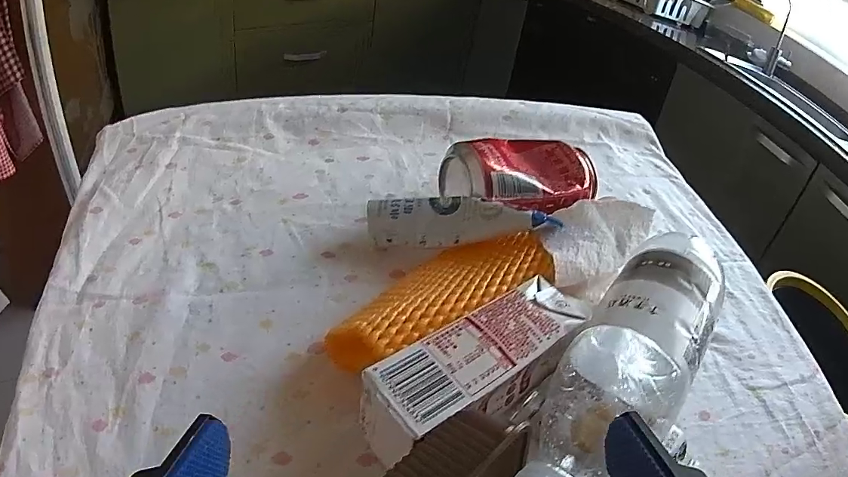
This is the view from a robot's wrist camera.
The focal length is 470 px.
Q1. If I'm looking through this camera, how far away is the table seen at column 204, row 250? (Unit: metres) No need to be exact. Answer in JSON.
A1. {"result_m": 0.29}

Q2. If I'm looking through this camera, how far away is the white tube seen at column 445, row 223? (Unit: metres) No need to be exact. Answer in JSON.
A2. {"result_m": 0.29}

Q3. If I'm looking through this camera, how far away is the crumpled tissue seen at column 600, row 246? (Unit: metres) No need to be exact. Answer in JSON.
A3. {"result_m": 0.28}

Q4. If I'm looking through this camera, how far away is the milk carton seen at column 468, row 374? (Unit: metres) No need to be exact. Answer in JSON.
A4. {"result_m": 0.19}

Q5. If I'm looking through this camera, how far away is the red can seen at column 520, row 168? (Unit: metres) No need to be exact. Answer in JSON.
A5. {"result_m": 0.31}

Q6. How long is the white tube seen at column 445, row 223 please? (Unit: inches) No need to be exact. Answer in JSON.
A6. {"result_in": 5}

